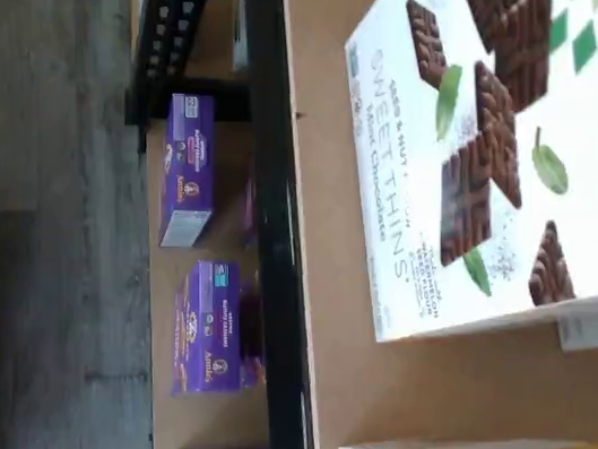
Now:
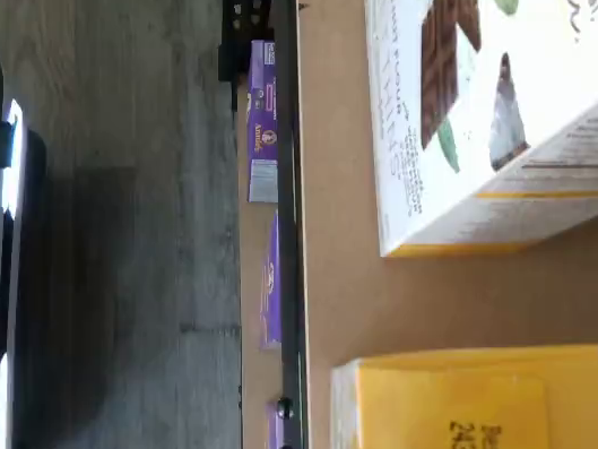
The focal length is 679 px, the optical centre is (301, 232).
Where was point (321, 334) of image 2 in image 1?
[330, 416]
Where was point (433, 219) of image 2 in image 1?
[452, 325]
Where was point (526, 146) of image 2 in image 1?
[573, 296]
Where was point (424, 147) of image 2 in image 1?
[444, 265]
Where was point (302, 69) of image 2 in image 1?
[302, 173]
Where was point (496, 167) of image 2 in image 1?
[537, 303]
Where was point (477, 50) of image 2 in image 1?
[516, 207]
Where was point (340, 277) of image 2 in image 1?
[344, 362]
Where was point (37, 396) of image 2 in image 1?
out of view
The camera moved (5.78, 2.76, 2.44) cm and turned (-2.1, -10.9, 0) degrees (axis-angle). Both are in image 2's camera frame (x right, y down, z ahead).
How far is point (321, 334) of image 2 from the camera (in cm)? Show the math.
Same point in image 1: (330, 416)
Lens distortion: small
Without the rotation = (330, 416) rotated by (2.1, 10.9, 0) degrees = (461, 394)
Disparity in x = 461 - 321 = 140 px
Pixels from centre = 461 - 301 = 160 px
Depth = (focal length * move right - pixels from centre * move ahead) / disparity = (679 * 5.78 - 160 * 2.44) / 140 = (3924.62 - 390.4) / 140 = 3534.22 / 140 = 25.2 cm
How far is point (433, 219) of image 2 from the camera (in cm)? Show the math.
Same point in image 1: (452, 325)
Lens distortion: small
Without the rotation = (452, 325) rotated by (2.1, 10.9, 0) degrees = (594, 305)
Disparity in x = 594 - 433 = 161 px
Pixels from centre = 594 - 301 = 293 px
Depth = (focal length * move right - pixels from centre * move ahead) / disparity = (679 * 5.78 - 293 * 2.44) / 161 = (3924.62 - 714.92) / 161 = 3209.7 / 161 = 19.9 cm
